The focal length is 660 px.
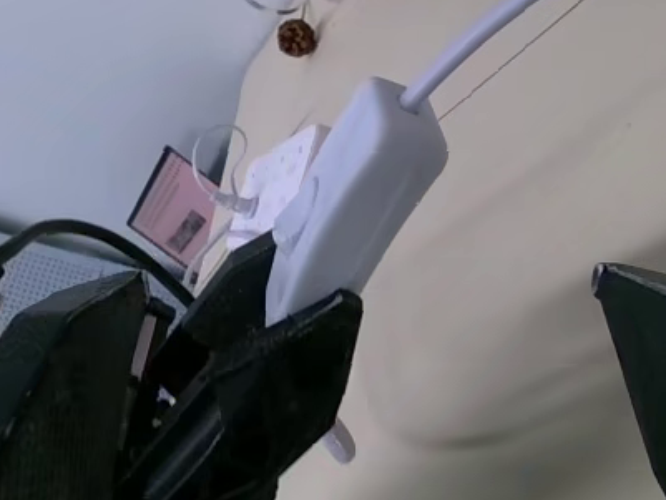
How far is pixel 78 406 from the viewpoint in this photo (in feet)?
0.241

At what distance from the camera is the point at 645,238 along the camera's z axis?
201 millimetres

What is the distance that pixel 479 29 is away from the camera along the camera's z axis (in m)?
0.111

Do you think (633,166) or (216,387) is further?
(633,166)

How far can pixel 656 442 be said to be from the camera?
0.288ft

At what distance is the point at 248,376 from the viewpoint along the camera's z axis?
0.112m

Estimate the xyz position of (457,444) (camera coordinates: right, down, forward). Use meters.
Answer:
(0.046, 0.072, 0.248)

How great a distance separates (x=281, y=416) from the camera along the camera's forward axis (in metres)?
0.116

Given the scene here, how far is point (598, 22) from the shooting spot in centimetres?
25.5

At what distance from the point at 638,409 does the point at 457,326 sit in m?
0.179

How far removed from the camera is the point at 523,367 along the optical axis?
0.230m

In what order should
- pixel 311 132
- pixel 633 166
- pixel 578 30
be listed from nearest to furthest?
1. pixel 633 166
2. pixel 578 30
3. pixel 311 132

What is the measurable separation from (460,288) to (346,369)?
16.9cm

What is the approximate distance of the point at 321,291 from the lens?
4.64 inches

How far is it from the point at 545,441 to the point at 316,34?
51.9cm

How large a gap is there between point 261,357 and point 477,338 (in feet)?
0.535

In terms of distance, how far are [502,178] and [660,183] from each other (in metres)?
0.082

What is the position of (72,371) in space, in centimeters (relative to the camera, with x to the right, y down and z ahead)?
(-2.9, 1.3, 7.2)

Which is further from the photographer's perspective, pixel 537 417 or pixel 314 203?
pixel 537 417

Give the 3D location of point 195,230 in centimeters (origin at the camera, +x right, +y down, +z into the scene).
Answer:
(-20.6, -3.0, 97.1)

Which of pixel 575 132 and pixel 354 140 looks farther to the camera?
pixel 575 132

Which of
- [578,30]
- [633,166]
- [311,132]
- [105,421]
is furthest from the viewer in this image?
[311,132]

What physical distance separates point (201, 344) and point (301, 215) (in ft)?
0.185
